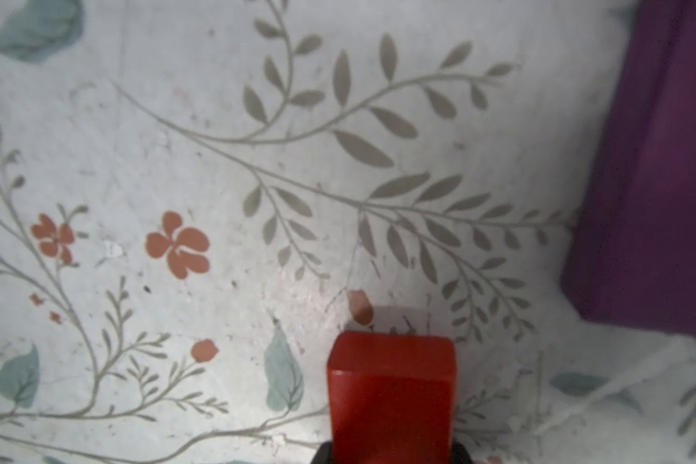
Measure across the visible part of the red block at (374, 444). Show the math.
Actual size ~ 2.8 cm
Edges: (333, 442), (449, 449)
Size in the image = sqrt((449 - 333)**2 + (449 - 442)**2) = 116 px
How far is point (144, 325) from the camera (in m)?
0.092
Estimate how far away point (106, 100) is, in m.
0.071
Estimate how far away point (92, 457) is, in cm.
11.8
